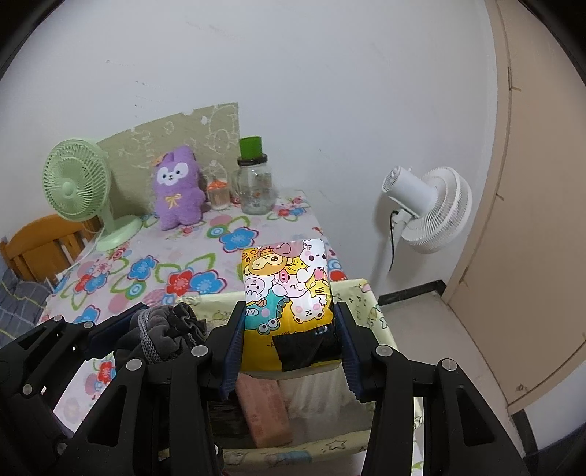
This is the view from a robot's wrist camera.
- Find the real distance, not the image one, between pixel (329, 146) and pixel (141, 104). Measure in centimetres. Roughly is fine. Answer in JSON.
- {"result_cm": 59}
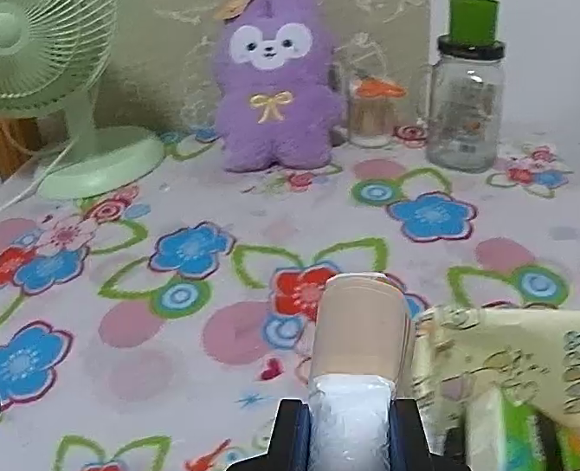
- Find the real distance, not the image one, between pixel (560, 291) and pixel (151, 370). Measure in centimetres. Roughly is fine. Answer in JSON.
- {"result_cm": 32}
